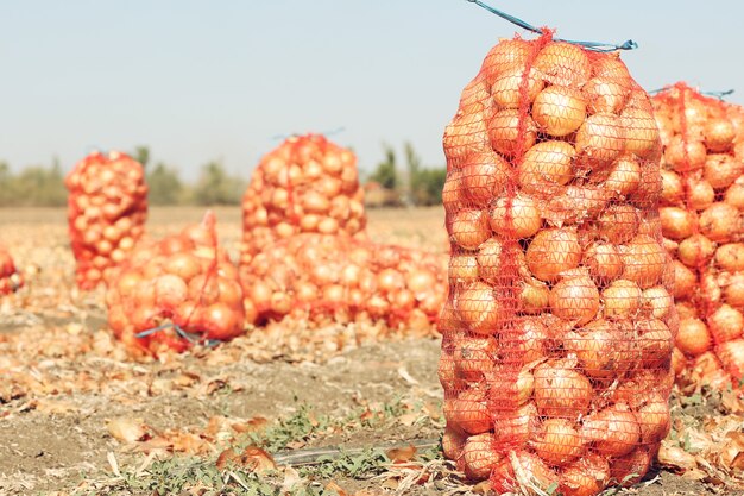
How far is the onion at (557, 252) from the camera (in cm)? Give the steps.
Opposite edges: (525, 254), (582, 254)
Real size ≈ 20.9 cm
Size in pixels = 582 - 525 = 57 px
Focal length ≈ 930 px
Depth = focal length × real size / size in pixels = 930 × 20.9 / 57 = 341.0 cm
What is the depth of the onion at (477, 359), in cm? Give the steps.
Opposite edges: (474, 337), (474, 382)
Real size ≈ 16.7 cm
Size in pixels = 382 - 337 = 45 px
Depth = focal length × real size / size in pixels = 930 × 16.7 / 45 = 345.1 cm
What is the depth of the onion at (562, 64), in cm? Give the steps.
Opposite edges: (533, 65), (591, 65)
Real size ≈ 22.2 cm
Size in pixels = 591 - 533 = 58 px
Depth = focal length × real size / size in pixels = 930 × 22.2 / 58 = 356.0 cm
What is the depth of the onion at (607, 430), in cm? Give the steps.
Opposite edges: (581, 430), (640, 430)
Real size ≈ 21.7 cm
Size in pixels = 640 - 581 = 59 px
Depth = focal length × real size / size in pixels = 930 × 21.7 / 59 = 342.1 cm
